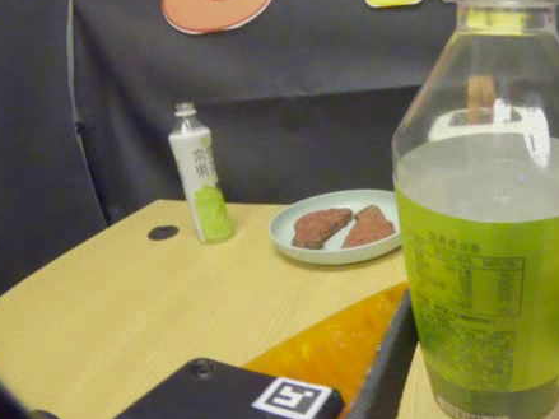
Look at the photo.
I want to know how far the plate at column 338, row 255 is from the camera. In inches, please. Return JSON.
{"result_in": 18.1}
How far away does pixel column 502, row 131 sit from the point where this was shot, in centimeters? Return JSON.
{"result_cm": 8.3}
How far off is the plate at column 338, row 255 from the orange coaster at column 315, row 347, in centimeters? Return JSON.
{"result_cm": 34.5}
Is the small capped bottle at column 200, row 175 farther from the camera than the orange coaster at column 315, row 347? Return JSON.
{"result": true}
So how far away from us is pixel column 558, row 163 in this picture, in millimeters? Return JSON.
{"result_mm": 78}
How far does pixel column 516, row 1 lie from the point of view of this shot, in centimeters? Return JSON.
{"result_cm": 7.5}
